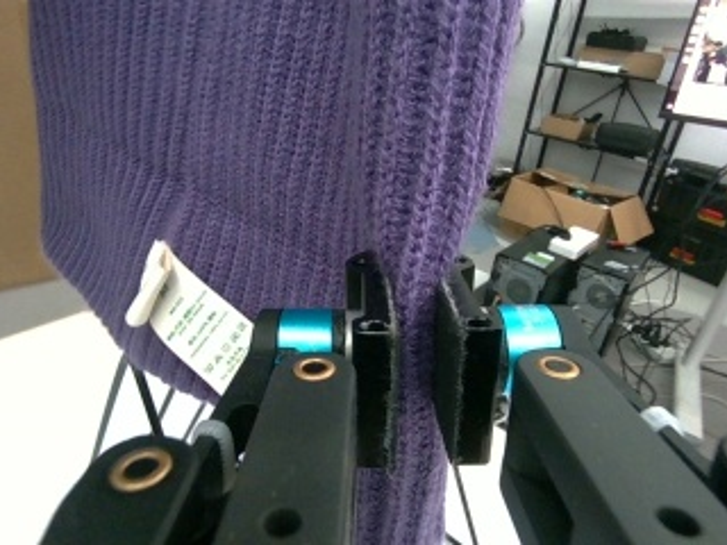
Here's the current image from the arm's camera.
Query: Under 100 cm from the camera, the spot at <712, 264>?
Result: No
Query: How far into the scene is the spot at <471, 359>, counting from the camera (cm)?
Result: 8.0 cm
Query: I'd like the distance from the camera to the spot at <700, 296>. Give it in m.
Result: 2.221 m
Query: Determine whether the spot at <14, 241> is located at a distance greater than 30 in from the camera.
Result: Yes
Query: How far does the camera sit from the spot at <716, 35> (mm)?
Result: 1230 mm
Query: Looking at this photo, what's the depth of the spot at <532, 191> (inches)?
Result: 95.5 in
